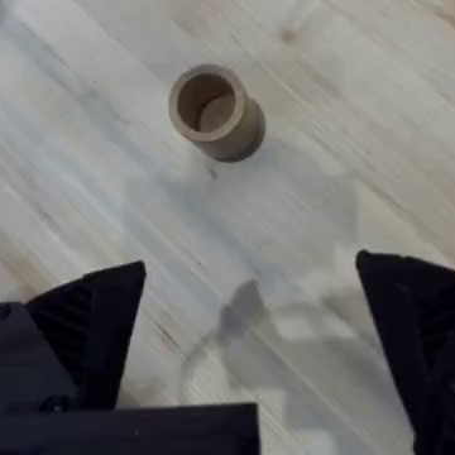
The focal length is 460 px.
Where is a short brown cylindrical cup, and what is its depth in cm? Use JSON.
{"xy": [204, 95], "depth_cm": 36.6}
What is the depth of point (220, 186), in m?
0.39
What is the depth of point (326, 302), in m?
0.36
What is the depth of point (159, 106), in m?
0.40
